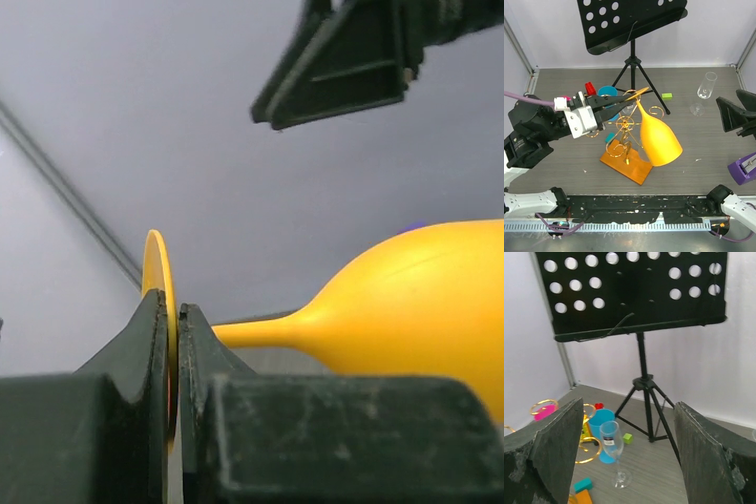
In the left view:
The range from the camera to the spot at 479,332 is 15.3 centimeters.
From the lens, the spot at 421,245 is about 16.8 centimeters away.
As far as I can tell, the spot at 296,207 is 86.3 centimeters from the camera.
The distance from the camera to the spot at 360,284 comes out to 16.3 centimeters.
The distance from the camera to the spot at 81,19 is 70.5 centimeters.
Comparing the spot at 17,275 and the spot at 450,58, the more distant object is the spot at 17,275.
